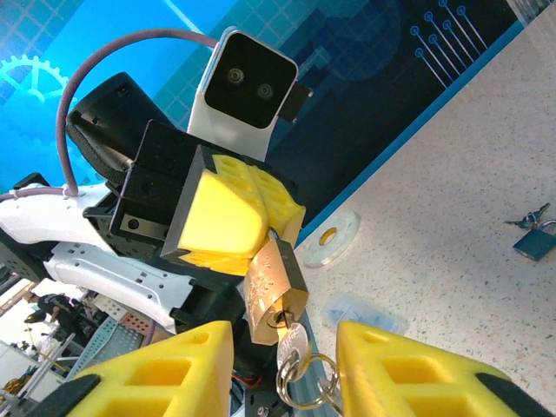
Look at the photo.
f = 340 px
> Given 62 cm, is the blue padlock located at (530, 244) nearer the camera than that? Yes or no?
yes
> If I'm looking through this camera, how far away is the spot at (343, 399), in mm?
76 mm
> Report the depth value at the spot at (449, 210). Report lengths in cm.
42 cm
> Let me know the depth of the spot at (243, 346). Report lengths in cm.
43 cm
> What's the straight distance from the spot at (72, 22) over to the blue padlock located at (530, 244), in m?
0.77 m
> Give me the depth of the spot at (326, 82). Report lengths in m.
0.68 m
